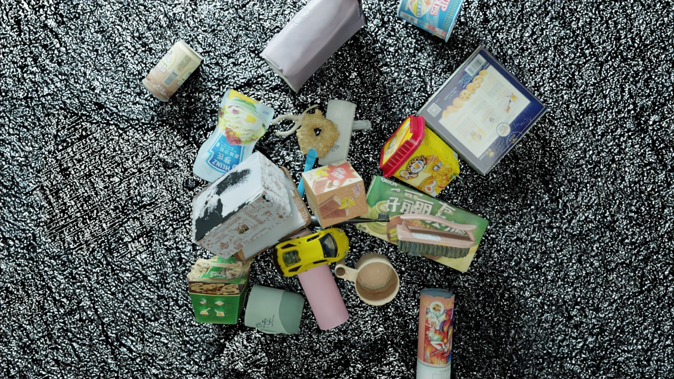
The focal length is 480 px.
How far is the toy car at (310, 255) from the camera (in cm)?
91.7
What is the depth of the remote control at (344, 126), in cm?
96.6
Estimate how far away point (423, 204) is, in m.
0.927
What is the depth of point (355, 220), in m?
0.921
